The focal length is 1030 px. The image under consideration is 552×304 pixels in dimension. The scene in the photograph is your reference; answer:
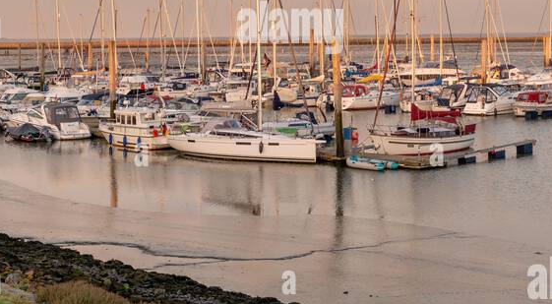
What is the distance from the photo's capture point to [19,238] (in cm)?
3251

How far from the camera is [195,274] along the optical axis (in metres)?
27.8

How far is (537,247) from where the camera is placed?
3219cm

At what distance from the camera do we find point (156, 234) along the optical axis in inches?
1352

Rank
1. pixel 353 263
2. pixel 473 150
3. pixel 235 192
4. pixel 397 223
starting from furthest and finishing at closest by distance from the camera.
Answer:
pixel 473 150 > pixel 235 192 > pixel 397 223 > pixel 353 263

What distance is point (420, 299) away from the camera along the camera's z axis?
25.0 metres

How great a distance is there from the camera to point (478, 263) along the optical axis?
96.8 ft

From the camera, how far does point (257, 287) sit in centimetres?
2617

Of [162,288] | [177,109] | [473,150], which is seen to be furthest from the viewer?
[177,109]

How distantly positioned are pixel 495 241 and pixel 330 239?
5288mm

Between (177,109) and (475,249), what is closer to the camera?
(475,249)

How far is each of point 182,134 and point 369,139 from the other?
37.2 feet

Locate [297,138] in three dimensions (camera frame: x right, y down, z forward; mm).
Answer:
(1112, -714, 52649)

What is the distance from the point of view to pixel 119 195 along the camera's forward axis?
144 feet

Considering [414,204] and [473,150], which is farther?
[473,150]

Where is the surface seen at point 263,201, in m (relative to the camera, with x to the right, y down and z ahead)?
(-0.51, 1.97, 41.66)

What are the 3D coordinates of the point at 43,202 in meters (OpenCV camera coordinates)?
(-9.38, 2.01, 41.88)

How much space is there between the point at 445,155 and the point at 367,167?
498 centimetres

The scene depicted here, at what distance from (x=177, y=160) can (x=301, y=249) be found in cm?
2410

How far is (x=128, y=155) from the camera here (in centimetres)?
5730

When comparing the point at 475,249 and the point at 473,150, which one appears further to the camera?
the point at 473,150

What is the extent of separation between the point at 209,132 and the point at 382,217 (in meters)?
19.4

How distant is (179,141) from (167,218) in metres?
18.6
